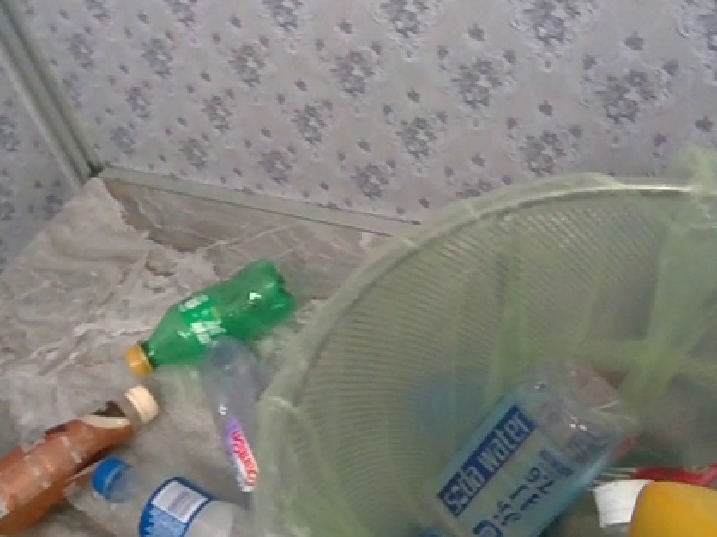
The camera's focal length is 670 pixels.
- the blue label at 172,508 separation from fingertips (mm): 414
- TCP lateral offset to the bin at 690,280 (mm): 177 to the right
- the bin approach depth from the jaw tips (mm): 197
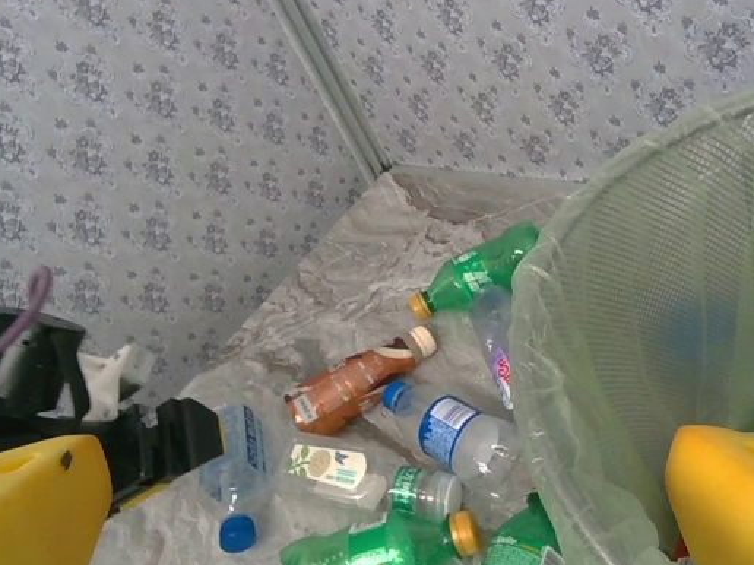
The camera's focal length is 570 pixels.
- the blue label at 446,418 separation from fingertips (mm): 405
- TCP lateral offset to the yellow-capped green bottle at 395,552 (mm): 10 to the right
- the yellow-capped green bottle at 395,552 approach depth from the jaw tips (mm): 210
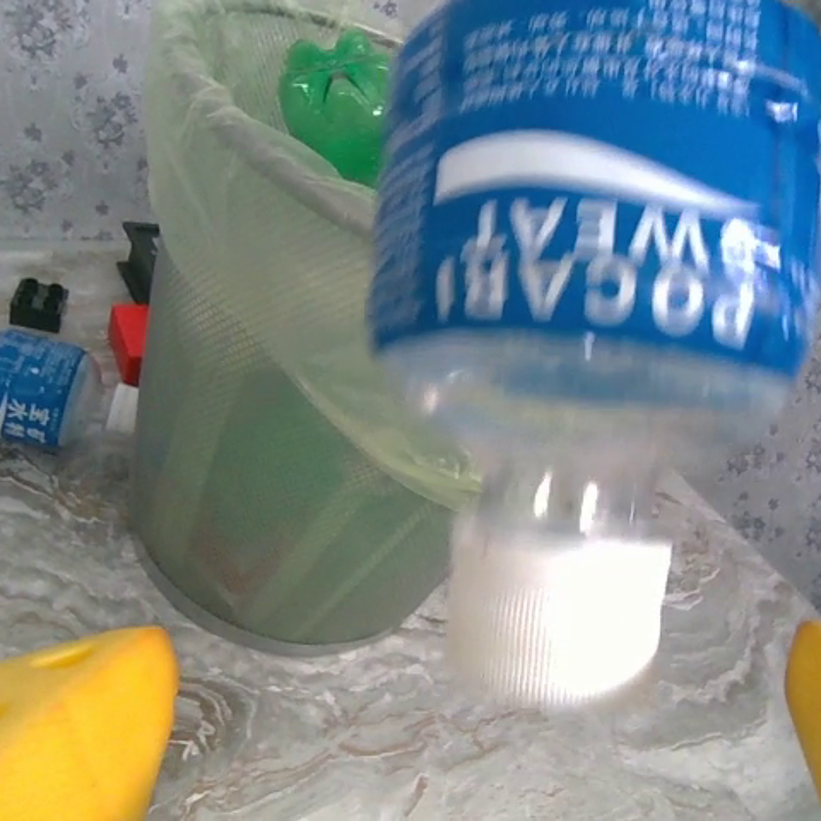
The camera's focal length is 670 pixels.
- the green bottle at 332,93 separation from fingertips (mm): 311
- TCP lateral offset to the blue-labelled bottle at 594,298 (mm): 12 to the right
